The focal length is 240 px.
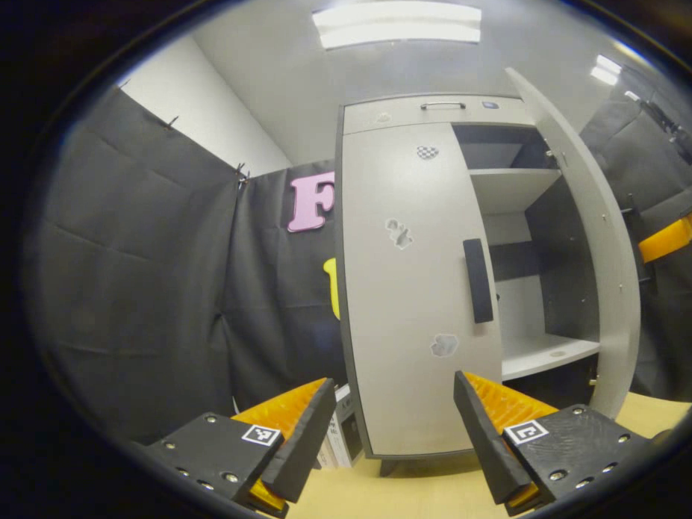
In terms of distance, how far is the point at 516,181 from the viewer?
0.45m

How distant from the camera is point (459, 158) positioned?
41.9cm

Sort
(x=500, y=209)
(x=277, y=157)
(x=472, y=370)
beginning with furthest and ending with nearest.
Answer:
(x=277, y=157) > (x=500, y=209) > (x=472, y=370)

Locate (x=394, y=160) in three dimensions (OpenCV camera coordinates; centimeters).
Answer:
(9.5, -24.0, 46.3)

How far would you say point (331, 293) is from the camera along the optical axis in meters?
1.00

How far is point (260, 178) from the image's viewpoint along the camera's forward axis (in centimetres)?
126.6

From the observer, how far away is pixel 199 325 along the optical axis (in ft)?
2.74

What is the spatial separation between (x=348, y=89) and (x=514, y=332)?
91.06 inches

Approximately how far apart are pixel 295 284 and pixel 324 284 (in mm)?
139

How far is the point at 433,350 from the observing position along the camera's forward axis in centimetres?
35.8

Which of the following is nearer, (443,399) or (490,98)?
(443,399)

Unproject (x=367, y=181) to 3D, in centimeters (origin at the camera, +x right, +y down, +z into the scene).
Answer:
(4.0, -18.4, 46.9)

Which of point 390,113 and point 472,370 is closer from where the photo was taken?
point 472,370

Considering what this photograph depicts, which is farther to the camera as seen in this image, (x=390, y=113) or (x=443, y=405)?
(x=390, y=113)

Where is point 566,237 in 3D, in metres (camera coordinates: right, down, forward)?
(0.536, -0.065, 0.399)

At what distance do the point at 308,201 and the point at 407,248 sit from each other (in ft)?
2.81

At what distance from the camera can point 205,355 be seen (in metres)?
0.81

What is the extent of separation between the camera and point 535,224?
561 mm

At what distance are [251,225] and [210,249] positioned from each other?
264mm

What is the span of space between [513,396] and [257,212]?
1288 mm

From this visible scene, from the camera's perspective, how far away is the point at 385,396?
1.201 ft

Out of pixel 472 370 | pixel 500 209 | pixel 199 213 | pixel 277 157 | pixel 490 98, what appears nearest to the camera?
pixel 472 370

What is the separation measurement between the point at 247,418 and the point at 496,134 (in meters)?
0.77
